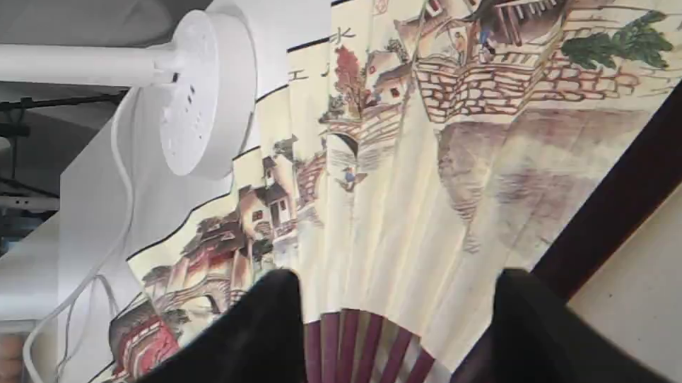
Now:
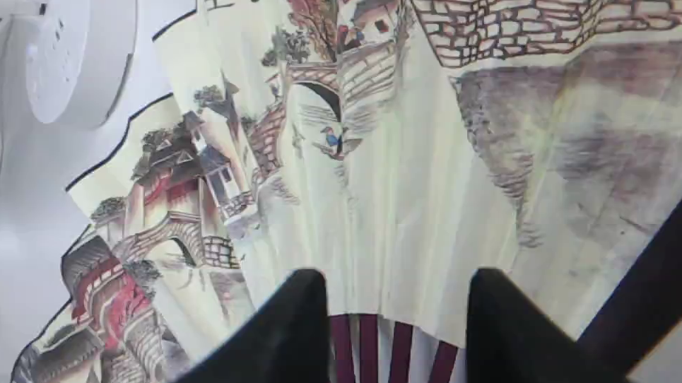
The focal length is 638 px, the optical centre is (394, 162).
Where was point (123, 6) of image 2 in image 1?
[245, 72]
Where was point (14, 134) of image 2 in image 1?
[145, 187]
